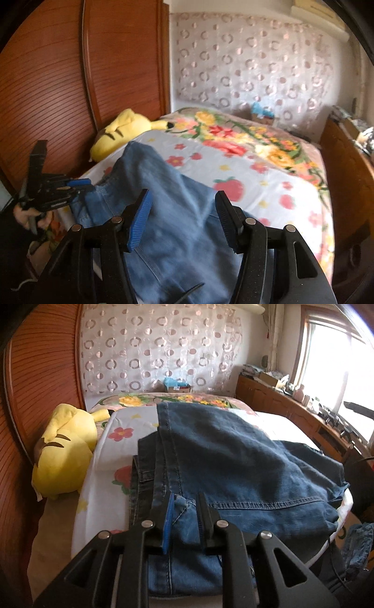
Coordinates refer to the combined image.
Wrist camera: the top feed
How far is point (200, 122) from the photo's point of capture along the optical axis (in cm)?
125.6

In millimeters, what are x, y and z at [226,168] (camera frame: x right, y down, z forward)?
(125, 41, 397)

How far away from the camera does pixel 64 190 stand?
0.204 meters

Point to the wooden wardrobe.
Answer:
(70, 82)

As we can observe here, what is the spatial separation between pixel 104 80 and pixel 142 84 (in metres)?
0.356

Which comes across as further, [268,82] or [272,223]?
[268,82]

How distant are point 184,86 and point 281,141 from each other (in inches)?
64.13

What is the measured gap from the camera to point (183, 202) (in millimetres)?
277

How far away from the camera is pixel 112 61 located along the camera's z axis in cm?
69.5

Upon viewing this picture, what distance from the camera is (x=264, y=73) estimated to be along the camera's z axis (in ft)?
4.643

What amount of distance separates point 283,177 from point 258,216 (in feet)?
0.576

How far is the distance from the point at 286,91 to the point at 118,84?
1.896 m

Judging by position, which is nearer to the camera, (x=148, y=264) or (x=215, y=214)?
(x=148, y=264)

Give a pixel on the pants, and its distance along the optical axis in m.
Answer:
(168, 210), 0.264 m

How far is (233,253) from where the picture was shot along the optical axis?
0.205m

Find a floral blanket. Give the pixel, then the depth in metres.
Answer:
(234,138), 1.054 metres

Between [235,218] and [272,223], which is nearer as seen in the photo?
[235,218]

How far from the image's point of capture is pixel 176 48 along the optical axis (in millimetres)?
1737

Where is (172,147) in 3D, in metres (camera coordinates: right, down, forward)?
(-0.037, -0.026, 0.486)

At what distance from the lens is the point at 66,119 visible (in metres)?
0.602
